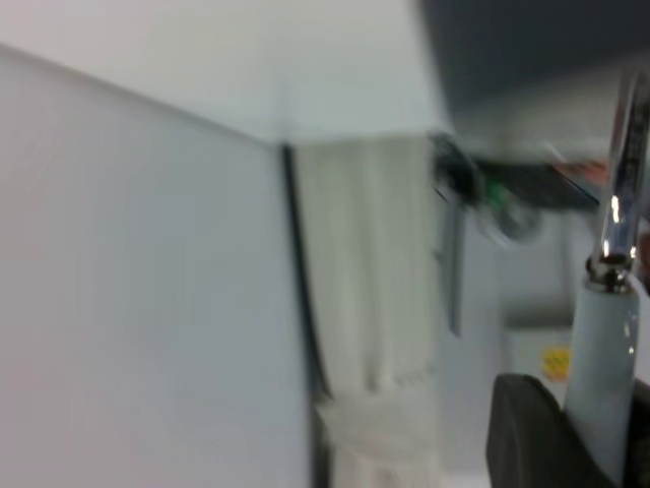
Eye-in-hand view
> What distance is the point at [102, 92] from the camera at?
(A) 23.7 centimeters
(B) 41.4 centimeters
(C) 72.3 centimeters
B
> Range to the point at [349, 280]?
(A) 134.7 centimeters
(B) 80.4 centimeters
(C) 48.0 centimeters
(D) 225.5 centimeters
B
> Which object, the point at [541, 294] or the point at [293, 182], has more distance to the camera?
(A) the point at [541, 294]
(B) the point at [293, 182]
A
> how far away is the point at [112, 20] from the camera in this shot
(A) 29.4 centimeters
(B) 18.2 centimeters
A
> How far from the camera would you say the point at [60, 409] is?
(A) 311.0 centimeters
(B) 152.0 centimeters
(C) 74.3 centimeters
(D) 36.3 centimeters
D
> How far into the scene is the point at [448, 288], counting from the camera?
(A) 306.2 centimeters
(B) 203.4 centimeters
B
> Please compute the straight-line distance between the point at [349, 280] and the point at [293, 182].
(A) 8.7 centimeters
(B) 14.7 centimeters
B
